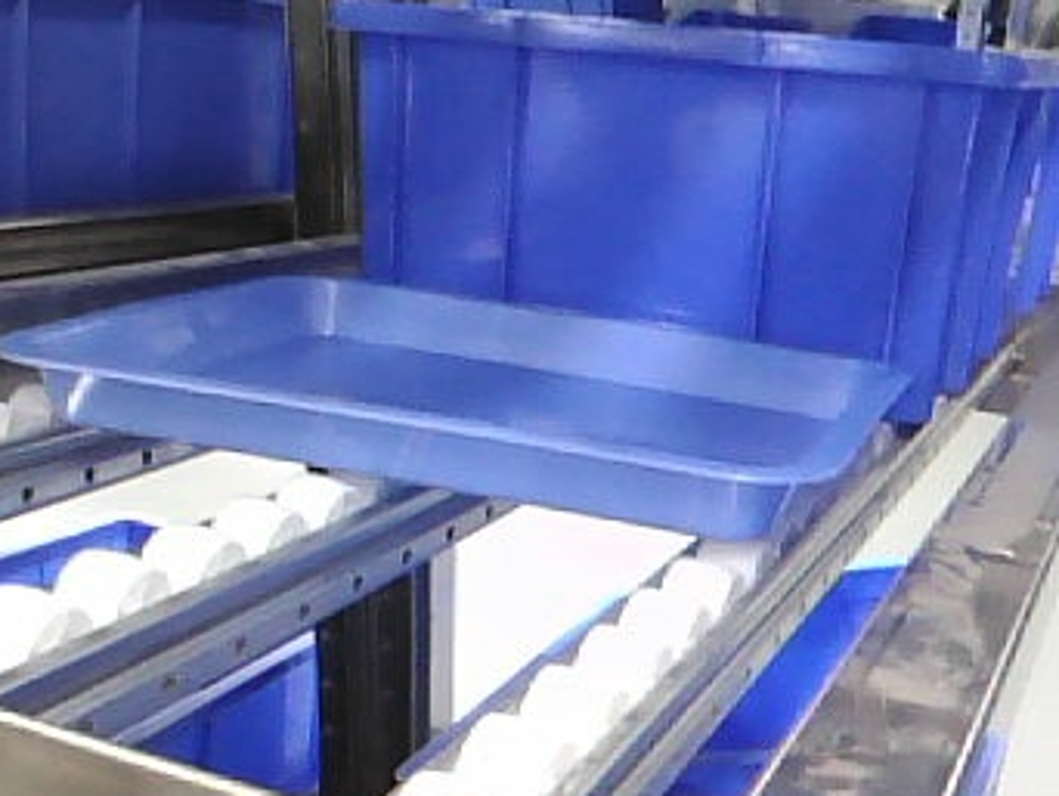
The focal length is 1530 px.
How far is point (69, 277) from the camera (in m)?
0.768
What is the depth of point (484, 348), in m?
0.758
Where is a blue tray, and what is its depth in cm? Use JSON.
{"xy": [466, 391], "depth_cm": 69.8}
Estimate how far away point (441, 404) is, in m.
0.670
